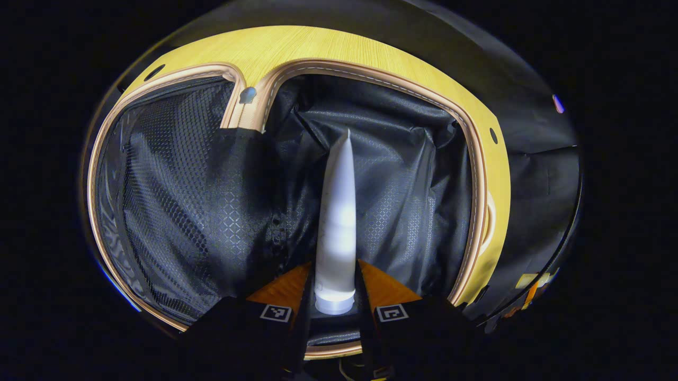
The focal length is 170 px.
Query: Let me know the depth of the spot at pixel [312, 153].
1: 4.0 inches
2: 2.8 inches
3: 8.0 inches
4: 5.7 inches
Result: 4
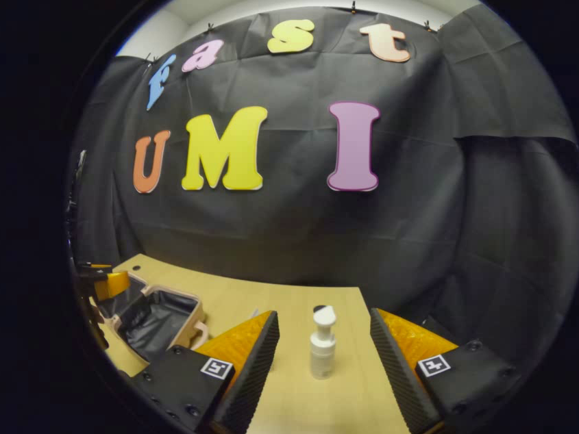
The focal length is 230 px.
Query: Let me know the depth of the spot at pixel [423, 94].
1: 46.6 inches
2: 25.6 inches
Result: 2
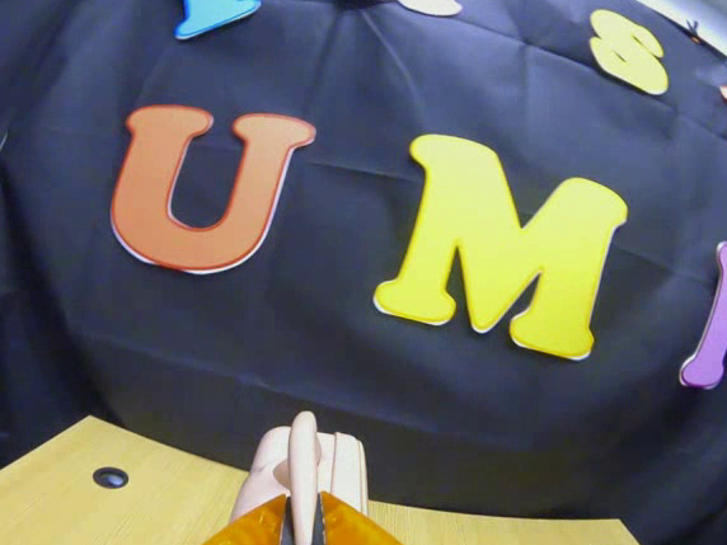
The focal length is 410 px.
Query: Let me know the depth of the spot at pixel [534, 179].
1: 94.6 inches
2: 20.7 inches
3: 44.3 inches
Result: 2
